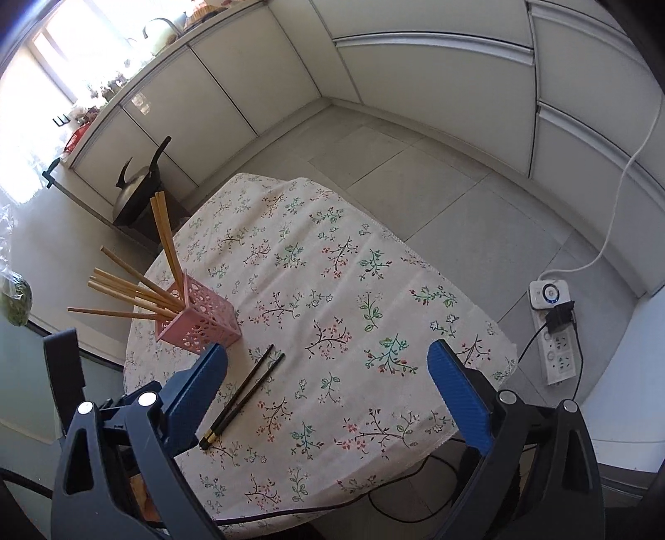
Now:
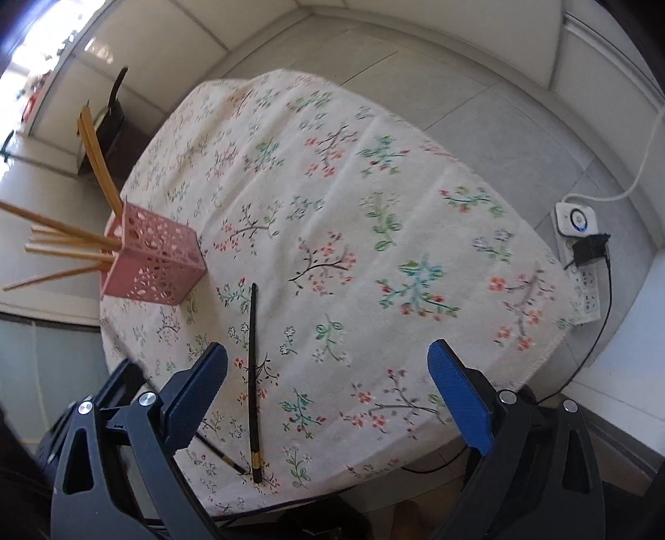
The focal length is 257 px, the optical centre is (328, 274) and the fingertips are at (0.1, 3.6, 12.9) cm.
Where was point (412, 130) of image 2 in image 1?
[398, 243]
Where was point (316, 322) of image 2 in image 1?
[322, 377]
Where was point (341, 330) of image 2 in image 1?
[339, 382]
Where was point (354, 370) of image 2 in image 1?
[345, 409]
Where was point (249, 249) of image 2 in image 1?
[277, 325]
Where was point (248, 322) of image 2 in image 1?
[272, 375]
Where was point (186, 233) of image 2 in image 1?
[227, 306]
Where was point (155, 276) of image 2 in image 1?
[202, 334]
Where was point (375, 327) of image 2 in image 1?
[361, 380]
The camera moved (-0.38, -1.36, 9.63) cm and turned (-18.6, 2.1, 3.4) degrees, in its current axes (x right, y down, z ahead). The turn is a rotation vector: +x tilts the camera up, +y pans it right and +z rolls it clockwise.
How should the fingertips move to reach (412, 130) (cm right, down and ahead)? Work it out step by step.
Same point in image 1: (398, 243)
Lens distortion: too large to triangulate
Estimated depth: about 19.3 cm
Right of the camera: about 7.5 cm
Down from the camera: about -12.8 cm
Offset = (right, down, depth) - fingertips = (7.5, -12.8, 19.3) - (0.1, 3.6, 12.9) = (7.4, -16.4, 6.4) cm
Between the fingers? no
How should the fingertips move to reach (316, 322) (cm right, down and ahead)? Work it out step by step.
Same point in image 1: (322, 377)
Lens distortion: too large to triangulate
Estimated depth: about 19.3 cm
Right of the camera = (x - centre x) * depth / focal length = (316 - 328) * 19.3 / 257 = -0.9 cm
Down from the camera = (y - centre y) * depth / focal length = (322 - 274) * 19.3 / 257 = 3.6 cm
Offset = (right, down, depth) - fingertips = (-0.9, 3.6, 19.3) - (0.1, 3.6, 12.9) = (-1.0, 0.0, 6.4) cm
Between the fingers? no
